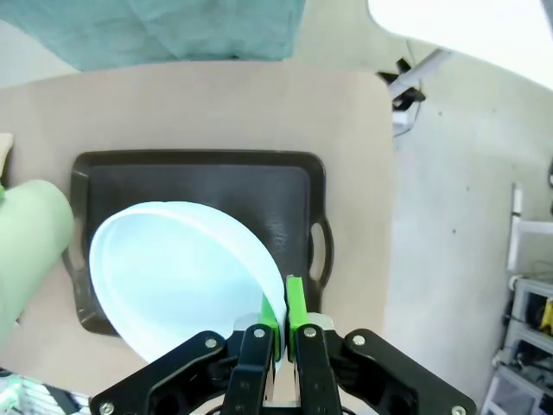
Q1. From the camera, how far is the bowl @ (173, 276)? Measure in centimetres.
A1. 16.2cm

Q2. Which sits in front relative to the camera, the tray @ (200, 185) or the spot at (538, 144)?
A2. the tray @ (200, 185)

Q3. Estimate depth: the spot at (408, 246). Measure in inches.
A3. 55.6in

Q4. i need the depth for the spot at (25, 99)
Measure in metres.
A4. 0.417m

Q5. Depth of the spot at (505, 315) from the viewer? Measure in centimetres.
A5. 148.6cm

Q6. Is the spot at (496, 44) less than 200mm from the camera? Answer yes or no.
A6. no

